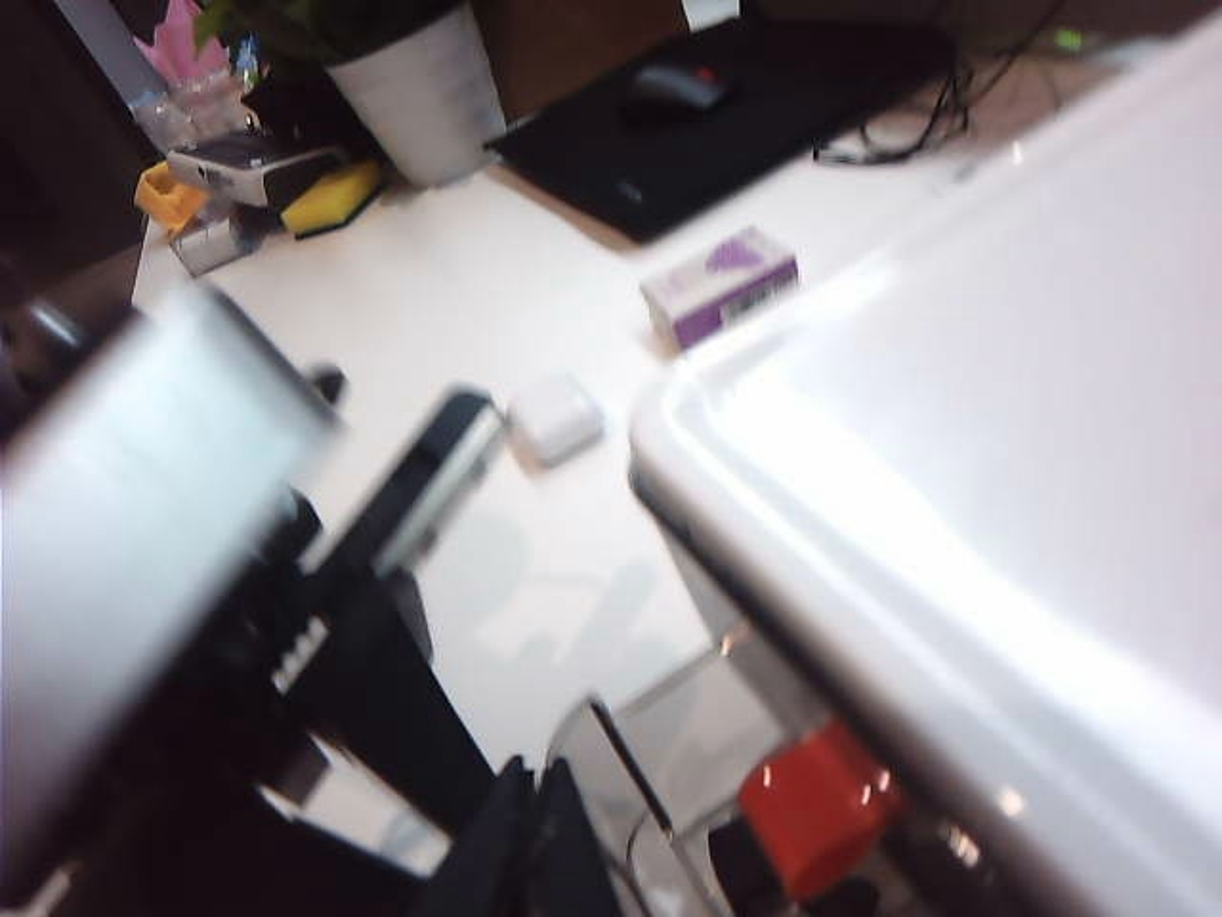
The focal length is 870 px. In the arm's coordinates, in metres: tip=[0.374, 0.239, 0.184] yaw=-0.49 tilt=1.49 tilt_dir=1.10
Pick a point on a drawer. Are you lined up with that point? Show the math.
Drawer: pixel (993, 497)
Where the gripper would land if lowered vertically: (563, 828)
Gap right in the image ≈ 0.058 m
Gap up in the image ≈ 0.032 m
Image right, in the arm's axes = (cos(yaw), sin(yaw)) = (cos(-0.49), sin(-0.49)) = (0.882, -0.471)
Image up, in the arm's axes = (-sin(yaw), cos(yaw)) = (0.471, 0.882)
Move = gap right * image right + gap up * image up = 0.058 * (0.882, -0.471) + 0.032 * (0.471, 0.882) = (0.066, 0.001) m
Target = tip + move = (0.374, 0.239) + (0.066, 0.001) = (0.440, 0.240) m
Length of the move = sqrt(0.066^2 + 0.001^2) = 0.066 m
Lined up (within 0.02 m)? 0.066 >= 0.02, so no
